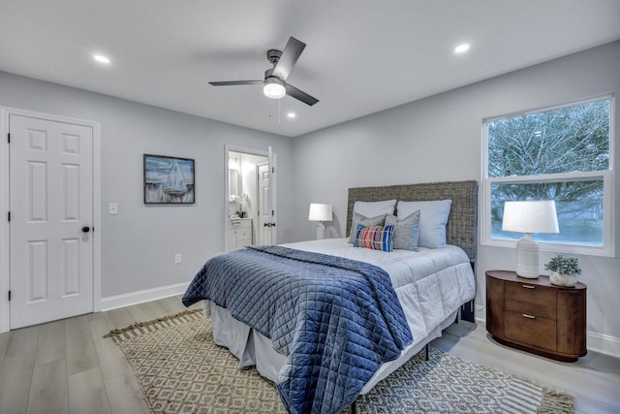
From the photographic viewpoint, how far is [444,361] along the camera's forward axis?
214cm

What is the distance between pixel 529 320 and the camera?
2248 millimetres

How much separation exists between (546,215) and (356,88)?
6.98 ft

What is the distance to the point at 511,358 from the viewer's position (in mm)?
2199

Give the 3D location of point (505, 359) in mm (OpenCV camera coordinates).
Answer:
(1524, 1188, 2186)

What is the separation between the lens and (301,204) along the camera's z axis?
504 cm

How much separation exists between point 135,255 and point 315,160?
2948 mm

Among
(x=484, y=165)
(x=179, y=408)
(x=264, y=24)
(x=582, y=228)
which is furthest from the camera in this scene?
(x=484, y=165)

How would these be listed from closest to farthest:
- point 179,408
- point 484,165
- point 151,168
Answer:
point 179,408 → point 484,165 → point 151,168

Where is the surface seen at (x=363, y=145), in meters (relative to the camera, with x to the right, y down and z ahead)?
(0.78, -0.88, 4.04)

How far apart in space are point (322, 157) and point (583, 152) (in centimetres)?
313

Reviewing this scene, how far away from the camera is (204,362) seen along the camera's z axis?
2.15 meters

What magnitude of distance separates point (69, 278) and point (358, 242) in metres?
3.13

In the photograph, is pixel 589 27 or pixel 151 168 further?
pixel 151 168

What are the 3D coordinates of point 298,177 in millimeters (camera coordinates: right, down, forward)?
(-203, -528, 5090)

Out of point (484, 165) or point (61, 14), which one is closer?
point (61, 14)

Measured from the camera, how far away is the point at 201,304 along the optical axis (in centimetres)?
336

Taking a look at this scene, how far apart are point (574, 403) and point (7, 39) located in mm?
4655

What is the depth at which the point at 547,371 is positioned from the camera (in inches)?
79.2

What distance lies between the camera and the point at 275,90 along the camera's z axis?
2260mm

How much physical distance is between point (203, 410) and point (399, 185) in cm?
297

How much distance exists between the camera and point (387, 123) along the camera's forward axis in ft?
12.2

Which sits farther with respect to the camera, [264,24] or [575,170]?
[575,170]
